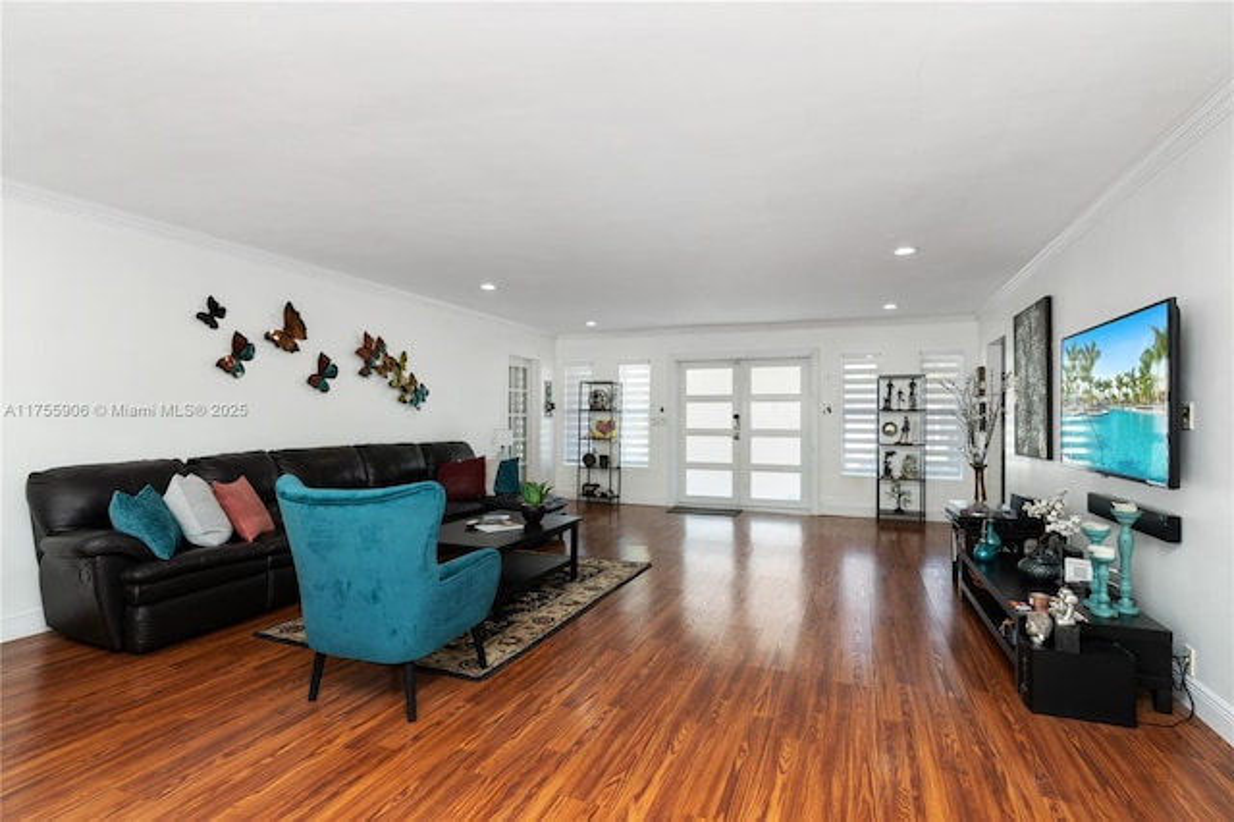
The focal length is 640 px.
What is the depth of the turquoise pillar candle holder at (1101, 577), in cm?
294.1
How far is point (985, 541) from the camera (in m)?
4.02
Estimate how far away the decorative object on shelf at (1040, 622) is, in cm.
277.7
